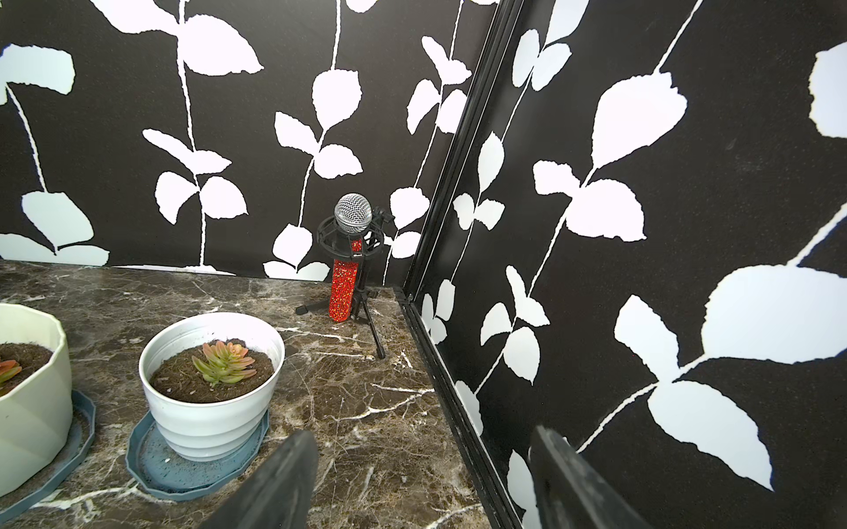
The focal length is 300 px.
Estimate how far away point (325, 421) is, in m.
0.426
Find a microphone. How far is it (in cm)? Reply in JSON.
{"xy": [354, 214], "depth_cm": 40.8}
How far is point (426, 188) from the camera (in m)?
0.684
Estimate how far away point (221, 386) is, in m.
0.332
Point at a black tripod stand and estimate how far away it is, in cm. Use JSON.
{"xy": [336, 241], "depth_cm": 42.9}
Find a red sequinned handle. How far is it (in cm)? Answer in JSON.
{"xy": [342, 294], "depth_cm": 50.6}
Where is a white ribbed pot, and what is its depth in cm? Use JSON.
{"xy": [204, 430], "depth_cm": 29.0}
